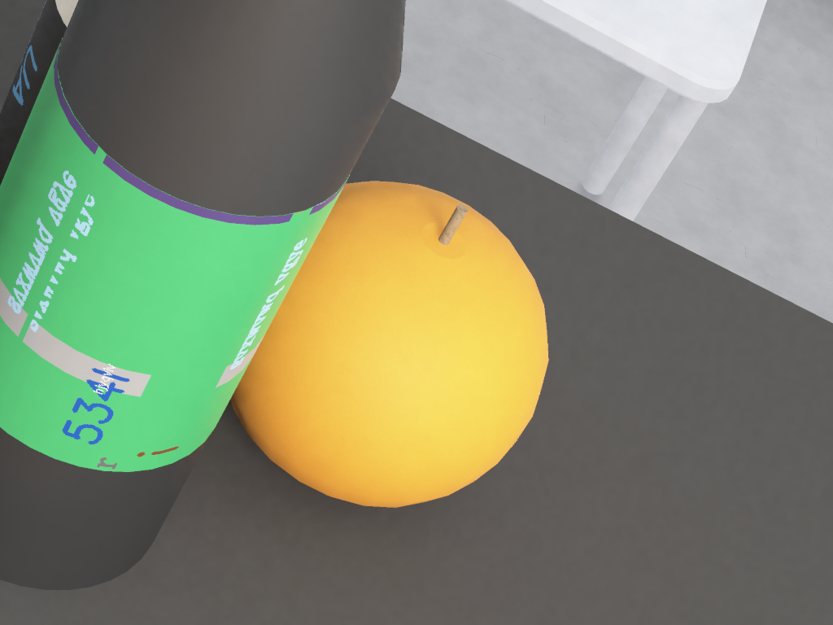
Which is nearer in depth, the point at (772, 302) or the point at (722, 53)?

The point at (772, 302).

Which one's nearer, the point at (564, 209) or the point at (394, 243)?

The point at (394, 243).

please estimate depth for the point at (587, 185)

125.6 inches.

